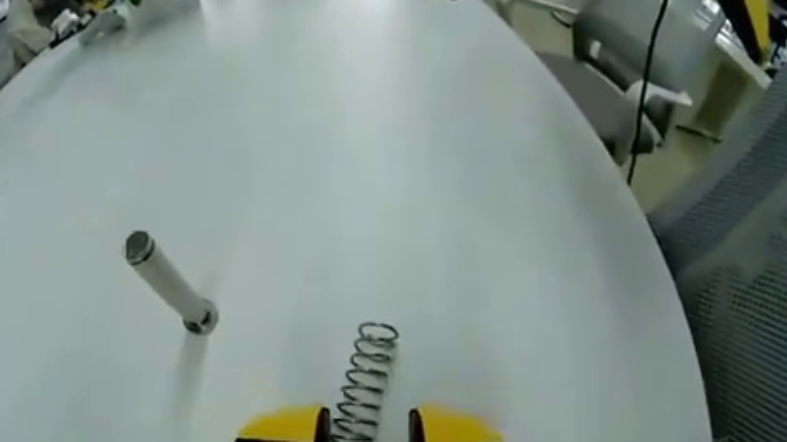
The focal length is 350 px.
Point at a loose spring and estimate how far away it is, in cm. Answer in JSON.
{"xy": [364, 389], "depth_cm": 12.8}
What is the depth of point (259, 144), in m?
0.212
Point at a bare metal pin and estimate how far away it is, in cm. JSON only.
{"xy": [167, 282], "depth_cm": 11.2}
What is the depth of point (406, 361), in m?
0.134
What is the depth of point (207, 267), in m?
0.159
